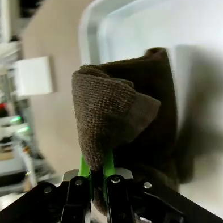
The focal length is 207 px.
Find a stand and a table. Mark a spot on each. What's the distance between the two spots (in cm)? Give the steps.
Stand: pixel (33, 76), depth ≈ 59.1 cm
Table: pixel (55, 35), depth ≈ 50.7 cm
Gap across the image ≈ 12.3 cm
Depth gap = 59.1 − 50.7 = 8.4 cm
Total distance = √(gap across the image² + depth gap²) = √(12.3² + 8.4²) = 14.9 cm
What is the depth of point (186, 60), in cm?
18.4
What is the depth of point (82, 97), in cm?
12.8
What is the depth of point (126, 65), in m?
0.149
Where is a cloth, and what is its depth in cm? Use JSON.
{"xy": [123, 109], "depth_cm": 12.0}
